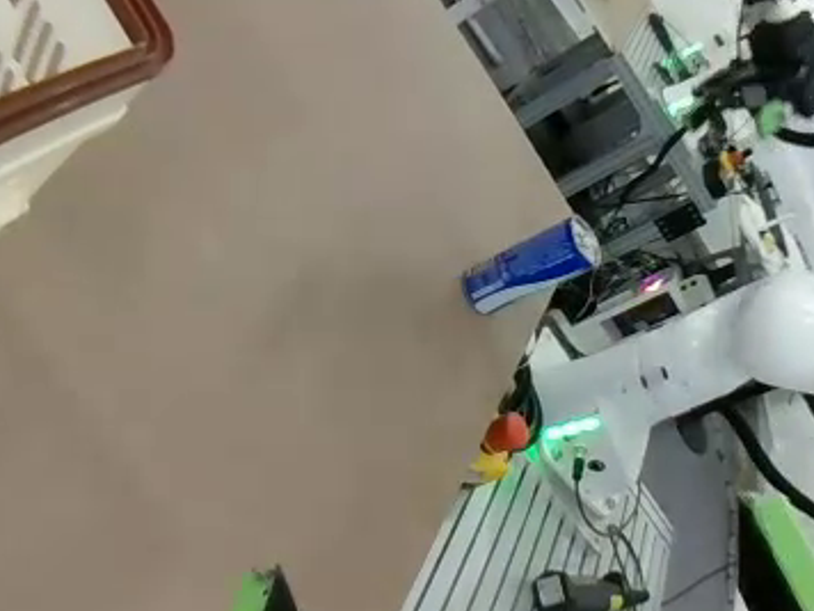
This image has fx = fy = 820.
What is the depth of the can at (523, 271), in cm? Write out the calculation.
Physical span ≈ 14.0 cm
Edges: (466, 300), (595, 236)
Span in the image = sqrt((595 - 466)^2 + (300 - 236)^2) = 144 px
Depth = focal length * physical span / span in the image = 820 * 14.0 / 144 = 79.7 cm
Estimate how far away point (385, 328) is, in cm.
67.3
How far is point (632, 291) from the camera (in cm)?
284.2
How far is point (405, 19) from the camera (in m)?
0.919
